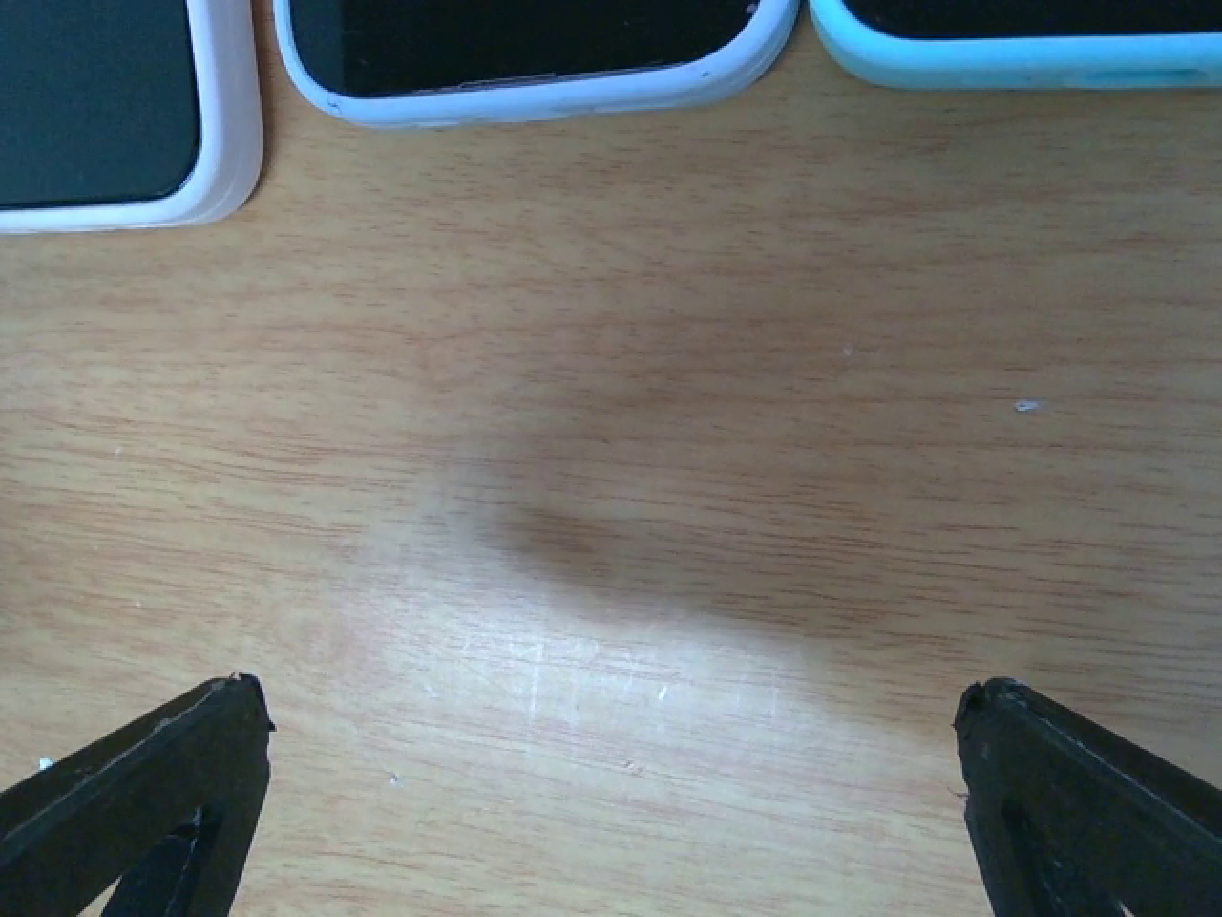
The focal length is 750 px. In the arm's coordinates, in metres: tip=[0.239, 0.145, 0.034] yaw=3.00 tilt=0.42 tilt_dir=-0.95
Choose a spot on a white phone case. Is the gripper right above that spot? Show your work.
White phone case: at (222, 180)
Going straight down, the gripper lands at: (660, 641)
Error right in the image ≈ -0.070 m
Error up in the image ≈ 0.073 m
Image right, in the arm's axes = (cos(yaw), sin(yaw)) = (cos(3.00), sin(3.00)) = (-0.990, 0.141)
Image up, in the arm's axes = (-sin(yaw), cos(yaw)) = (-0.141, -0.990)
Move = error right * image right + error up * image up = -0.070 * (-0.990, 0.141) + 0.073 * (-0.141, -0.990) = (0.059, -0.082) m
Goal = tip + move = (0.239, 0.145) + (0.059, -0.082) = (0.298, 0.063) m
Length of the move = sqrt(0.059^2 + (-0.082)^2) = 0.101 m
Lined up (within 0.02 m)? 0.101 >= 0.02, so no
